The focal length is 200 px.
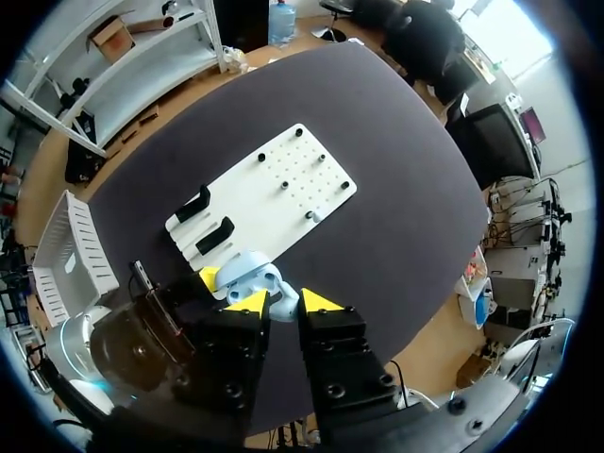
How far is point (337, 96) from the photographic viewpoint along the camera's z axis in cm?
35.6

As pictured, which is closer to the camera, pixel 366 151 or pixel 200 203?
pixel 200 203

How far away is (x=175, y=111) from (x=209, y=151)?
1186 millimetres

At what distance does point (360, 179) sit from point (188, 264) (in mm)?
331

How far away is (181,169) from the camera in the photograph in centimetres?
30.9

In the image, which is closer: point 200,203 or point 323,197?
point 200,203

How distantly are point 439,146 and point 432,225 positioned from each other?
0.696 ft

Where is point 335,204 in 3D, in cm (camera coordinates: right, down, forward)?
(7.3, -2.6, 32.1)

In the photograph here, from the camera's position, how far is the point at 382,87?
37.8 centimetres

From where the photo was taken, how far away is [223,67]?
1081 mm

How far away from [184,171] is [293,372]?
1.349ft

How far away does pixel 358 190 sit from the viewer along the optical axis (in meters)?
0.34

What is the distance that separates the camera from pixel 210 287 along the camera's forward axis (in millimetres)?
153

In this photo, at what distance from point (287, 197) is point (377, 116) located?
27.3 cm

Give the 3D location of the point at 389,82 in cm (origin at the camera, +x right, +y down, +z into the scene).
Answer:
(26.0, -36.3, 38.4)

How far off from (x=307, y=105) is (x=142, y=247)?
0.41 meters

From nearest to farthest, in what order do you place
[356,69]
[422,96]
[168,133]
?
[168,133] < [356,69] < [422,96]

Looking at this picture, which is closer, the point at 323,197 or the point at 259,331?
the point at 259,331

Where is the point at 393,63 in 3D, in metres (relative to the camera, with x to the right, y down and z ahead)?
(0.793, -1.213, 1.029)

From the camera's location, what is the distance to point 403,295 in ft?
1.06

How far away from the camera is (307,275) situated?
31.0 centimetres

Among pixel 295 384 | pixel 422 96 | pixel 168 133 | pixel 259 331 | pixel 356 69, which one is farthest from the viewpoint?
pixel 422 96

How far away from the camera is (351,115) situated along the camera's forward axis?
0.35 metres
